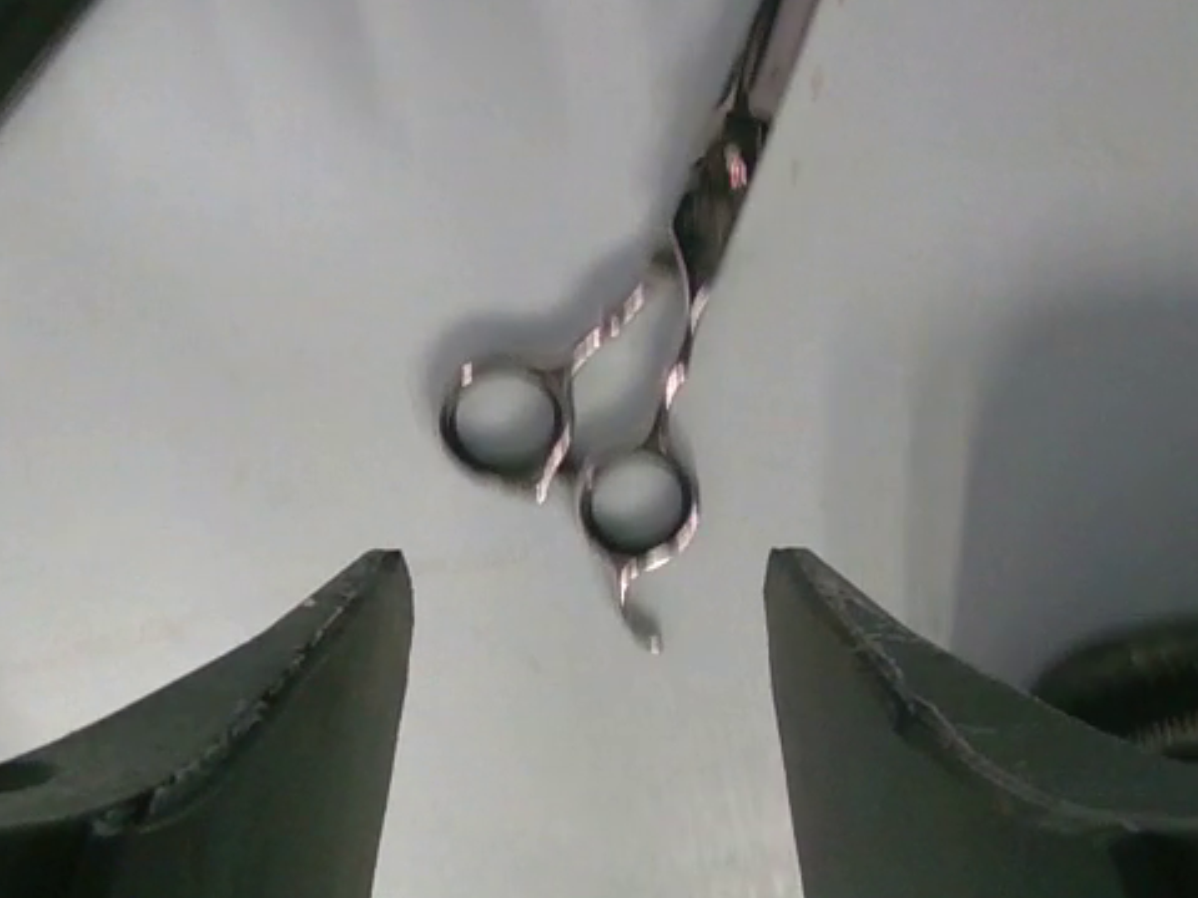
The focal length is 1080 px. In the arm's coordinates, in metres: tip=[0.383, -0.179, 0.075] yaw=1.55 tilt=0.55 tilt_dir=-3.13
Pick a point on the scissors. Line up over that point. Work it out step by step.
Scissors: pixel (525, 467)
Spot straight below the gripper: (596, 433)
Error right in the picture: about -0.014 m
Error up in the picture: about -0.006 m
Picture right, in the arm's axes = (cos(yaw), sin(yaw)) = (cos(1.55), sin(1.55)) = (0.021, 1.000)
Picture up, in the arm's axes = (-sin(yaw), cos(yaw)) = (-1.000, 0.021)
Move = error right * picture right + error up * picture up = -0.014 * (0.021, 1.000) + (-0.006) * (-1.000, 0.021) = (0.006, -0.014) m
Goal = tip + move = (0.383, -0.179) + (0.006, -0.014) = (0.389, -0.193) m
Distance to move = sqrt(0.006^2 + (-0.014)^2) = 0.015 m
Lined up already (within 0.02 m)? 0.015 < 0.02, so yes
